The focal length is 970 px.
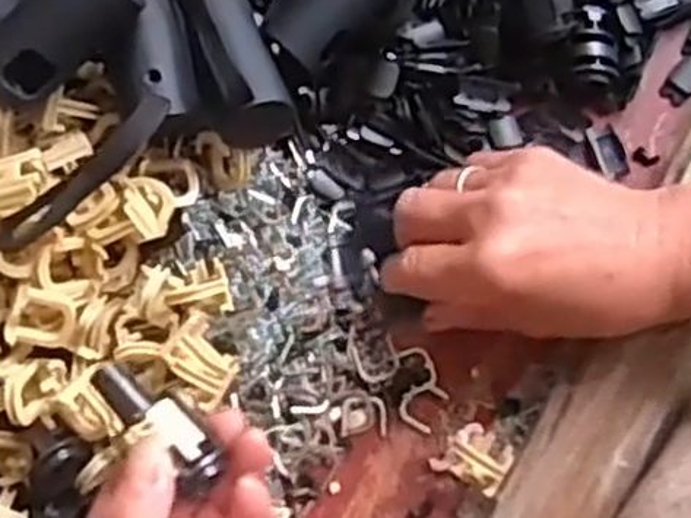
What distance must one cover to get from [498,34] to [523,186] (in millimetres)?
86

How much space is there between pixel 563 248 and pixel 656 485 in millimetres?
97

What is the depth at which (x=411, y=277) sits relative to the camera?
37.4 cm

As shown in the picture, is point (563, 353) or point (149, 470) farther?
point (563, 353)

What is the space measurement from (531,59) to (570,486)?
18.1cm

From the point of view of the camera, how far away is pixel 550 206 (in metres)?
0.35

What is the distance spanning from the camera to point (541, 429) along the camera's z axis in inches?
15.43

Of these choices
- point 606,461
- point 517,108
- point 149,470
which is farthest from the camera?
point 517,108

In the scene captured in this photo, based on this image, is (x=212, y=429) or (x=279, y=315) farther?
(x=279, y=315)

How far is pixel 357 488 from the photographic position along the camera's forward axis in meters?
0.41

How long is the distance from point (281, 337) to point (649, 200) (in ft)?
0.51

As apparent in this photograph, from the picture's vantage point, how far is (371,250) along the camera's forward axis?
0.41 metres

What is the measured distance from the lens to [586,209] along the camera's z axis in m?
0.35

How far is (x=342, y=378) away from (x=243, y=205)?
0.08 metres

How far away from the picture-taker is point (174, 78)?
1.212 feet

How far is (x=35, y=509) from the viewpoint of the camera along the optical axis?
0.40 meters

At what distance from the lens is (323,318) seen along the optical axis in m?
0.41

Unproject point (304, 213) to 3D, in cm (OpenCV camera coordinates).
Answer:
(-1.7, -2.0, 41.9)

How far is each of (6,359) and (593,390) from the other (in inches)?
8.97

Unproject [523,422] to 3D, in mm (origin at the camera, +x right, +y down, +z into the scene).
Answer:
(73, 66, 401)

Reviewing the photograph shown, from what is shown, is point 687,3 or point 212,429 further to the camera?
point 687,3

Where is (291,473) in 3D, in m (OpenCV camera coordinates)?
(-0.021, 0.086, 0.404)

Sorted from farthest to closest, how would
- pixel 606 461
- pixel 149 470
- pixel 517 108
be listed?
pixel 517 108, pixel 606 461, pixel 149 470
